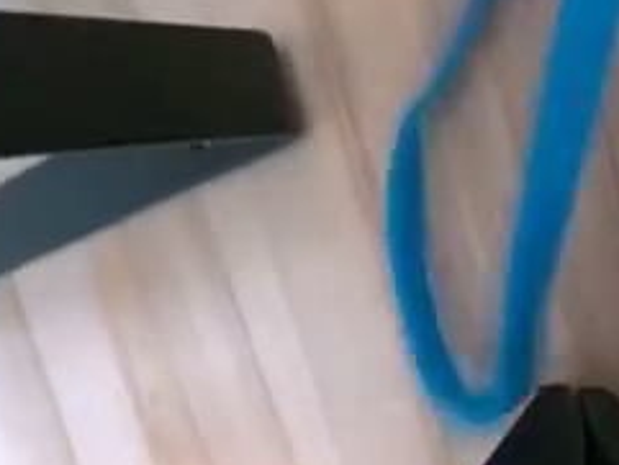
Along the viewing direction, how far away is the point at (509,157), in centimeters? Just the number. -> 8.9
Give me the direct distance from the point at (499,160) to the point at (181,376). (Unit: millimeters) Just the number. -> 63
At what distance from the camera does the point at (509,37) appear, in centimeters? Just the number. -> 8.7
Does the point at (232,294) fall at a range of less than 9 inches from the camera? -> yes
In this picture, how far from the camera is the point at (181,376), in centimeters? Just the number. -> 13.0
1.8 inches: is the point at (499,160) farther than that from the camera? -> yes
